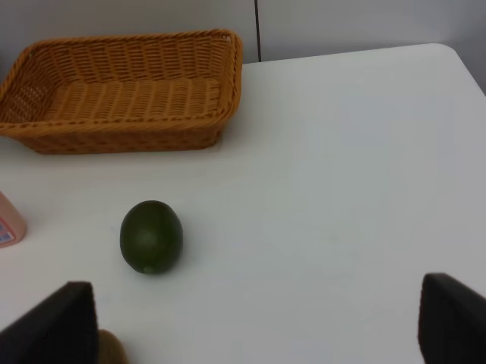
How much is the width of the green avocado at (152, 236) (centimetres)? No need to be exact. 6
